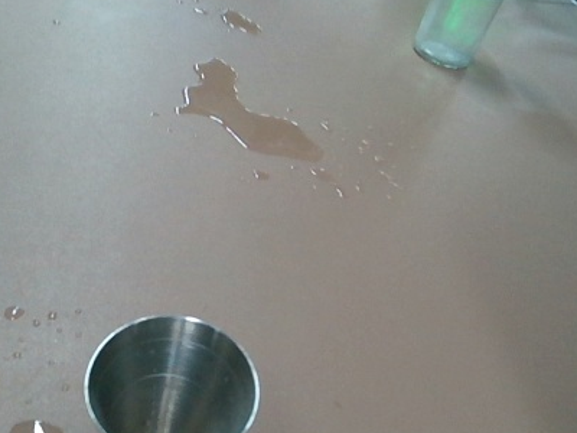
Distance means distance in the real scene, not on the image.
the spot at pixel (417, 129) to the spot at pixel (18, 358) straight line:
41.5 centimeters
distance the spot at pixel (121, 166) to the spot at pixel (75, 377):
17.4 centimeters
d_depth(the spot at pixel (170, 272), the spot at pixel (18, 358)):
7.0 centimeters
